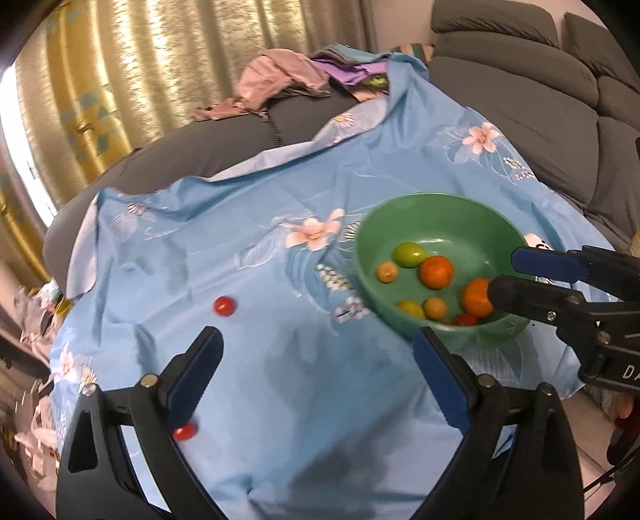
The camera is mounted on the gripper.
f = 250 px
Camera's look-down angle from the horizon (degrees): 45
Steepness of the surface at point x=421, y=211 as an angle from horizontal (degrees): 69
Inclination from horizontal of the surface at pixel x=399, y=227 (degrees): 69
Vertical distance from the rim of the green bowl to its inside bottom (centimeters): 7.4
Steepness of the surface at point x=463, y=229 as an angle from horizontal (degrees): 73
